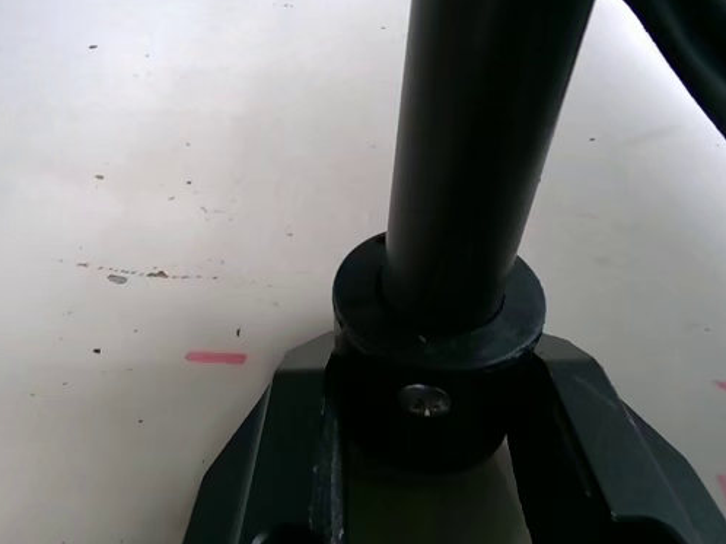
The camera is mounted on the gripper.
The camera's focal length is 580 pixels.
> Camera-to-pixel (16, 394) range? Don't use digits.
Ten centimetres.
> Can you see whether pixel (703, 164) or pixel (394, 289) is farther from the camera?
Pixel (703, 164).
> Let me know the depth of pixel (515, 496). Don't use digits.
Nine centimetres.
> Along the viewing direction, how far away is pixel (277, 102)? Don't use digits.
Seventeen centimetres.
> From where the camera stands, is pixel (228, 18) or pixel (80, 531) closer?
Pixel (80, 531).
> Estimate how far pixel (80, 531) lies from pixel (703, 164) in the physical scene. Don't use digits.
Seventeen centimetres.
